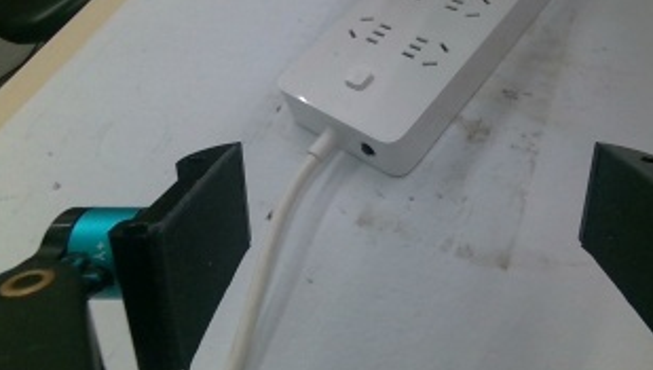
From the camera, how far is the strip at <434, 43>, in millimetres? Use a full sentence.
In this image, the depth of the strip at <434, 43> is roughly 239 millimetres.
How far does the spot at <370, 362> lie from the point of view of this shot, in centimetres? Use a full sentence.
The depth of the spot at <370, 362> is 19.4 centimetres.
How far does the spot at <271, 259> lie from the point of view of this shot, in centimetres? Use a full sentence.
From the lens, the spot at <271, 259> is about 23.0 centimetres away.
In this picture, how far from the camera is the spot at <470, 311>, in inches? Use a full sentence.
The camera sees the spot at <470, 311> at a depth of 7.5 inches.
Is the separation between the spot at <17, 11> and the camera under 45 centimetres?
no
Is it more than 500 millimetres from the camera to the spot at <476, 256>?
no
